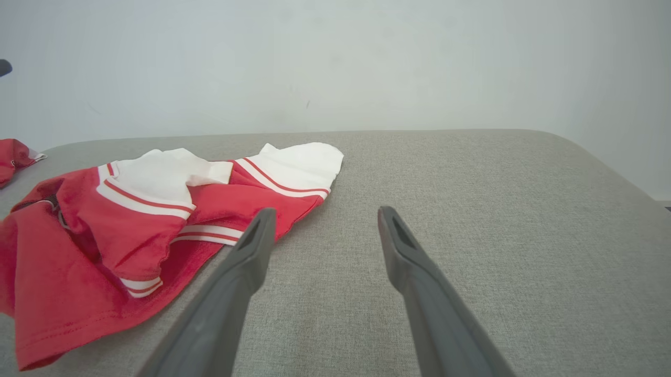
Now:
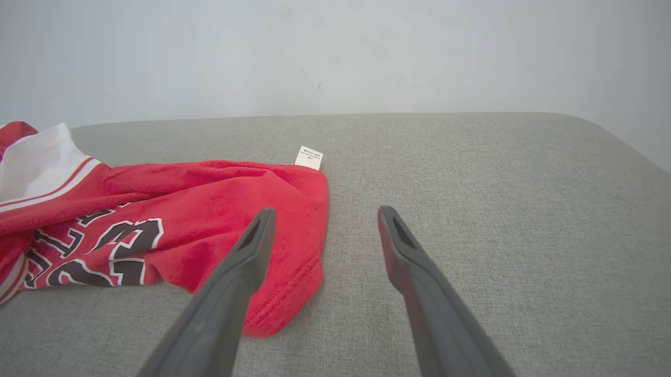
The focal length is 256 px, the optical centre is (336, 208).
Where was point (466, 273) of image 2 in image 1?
hidden
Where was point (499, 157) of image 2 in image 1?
[475, 173]
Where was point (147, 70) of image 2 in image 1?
[139, 88]
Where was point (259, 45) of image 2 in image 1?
[250, 66]
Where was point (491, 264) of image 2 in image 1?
[465, 274]
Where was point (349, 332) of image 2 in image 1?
[332, 340]
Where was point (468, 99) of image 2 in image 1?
[450, 117]
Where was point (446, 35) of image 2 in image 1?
[427, 58]
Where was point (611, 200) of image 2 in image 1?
[578, 212]
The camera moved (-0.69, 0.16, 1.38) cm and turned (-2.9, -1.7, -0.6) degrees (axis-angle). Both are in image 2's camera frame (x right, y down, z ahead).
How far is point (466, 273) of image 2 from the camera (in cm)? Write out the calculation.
In image 1: hidden, so can't triangulate
Depth ≈ 19.1 cm
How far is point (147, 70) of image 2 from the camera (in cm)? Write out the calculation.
In image 1: (139, 88)
Lens distortion: too large to triangulate
Depth ≈ 61.0 cm
